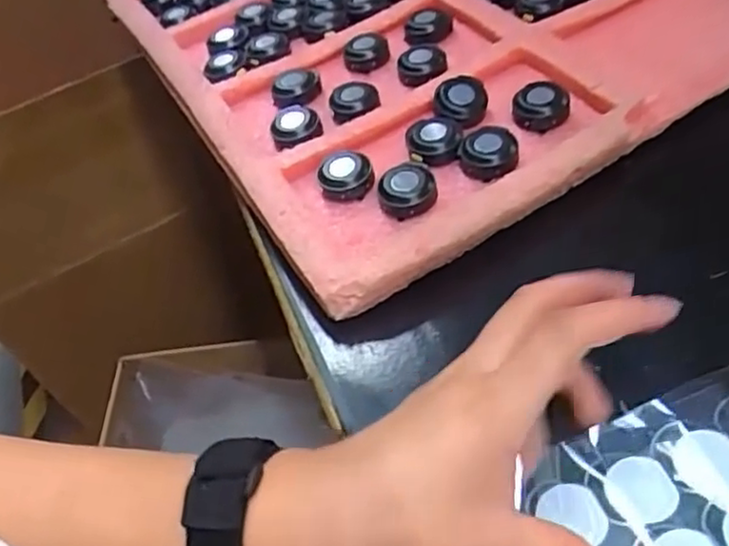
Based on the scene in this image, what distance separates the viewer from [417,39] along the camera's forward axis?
17.09 inches

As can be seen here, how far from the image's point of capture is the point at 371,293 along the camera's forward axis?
315 millimetres

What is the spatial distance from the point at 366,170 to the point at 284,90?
104 mm

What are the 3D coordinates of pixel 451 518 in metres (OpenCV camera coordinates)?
(0.027, 0.075, 0.213)

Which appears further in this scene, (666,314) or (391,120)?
(391,120)

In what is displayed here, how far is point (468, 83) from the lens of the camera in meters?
0.38

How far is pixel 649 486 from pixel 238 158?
0.868 ft

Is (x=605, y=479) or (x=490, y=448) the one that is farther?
(x=605, y=479)

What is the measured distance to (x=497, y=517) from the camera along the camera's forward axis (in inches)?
8.52

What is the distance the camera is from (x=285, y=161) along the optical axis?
1.247 feet

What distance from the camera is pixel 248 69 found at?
1.473 feet

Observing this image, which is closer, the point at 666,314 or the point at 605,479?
the point at 666,314

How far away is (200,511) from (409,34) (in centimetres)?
32.2

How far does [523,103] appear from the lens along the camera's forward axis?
0.36 meters

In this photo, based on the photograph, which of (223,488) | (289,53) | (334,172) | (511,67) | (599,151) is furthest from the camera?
(289,53)

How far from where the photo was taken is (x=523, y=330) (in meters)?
0.23

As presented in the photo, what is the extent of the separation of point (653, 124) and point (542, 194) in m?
0.07

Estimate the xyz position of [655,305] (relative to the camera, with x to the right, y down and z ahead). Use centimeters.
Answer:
(9.3, 1.1, 22.3)

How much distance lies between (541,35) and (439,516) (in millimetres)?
295

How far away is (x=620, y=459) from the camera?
0.845 feet

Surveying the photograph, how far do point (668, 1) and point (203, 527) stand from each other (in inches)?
15.07

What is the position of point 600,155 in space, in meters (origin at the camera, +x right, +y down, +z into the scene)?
(0.113, -0.056, 0.331)

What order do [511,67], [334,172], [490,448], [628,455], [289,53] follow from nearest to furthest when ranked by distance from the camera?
[490,448] → [628,455] → [334,172] → [511,67] → [289,53]
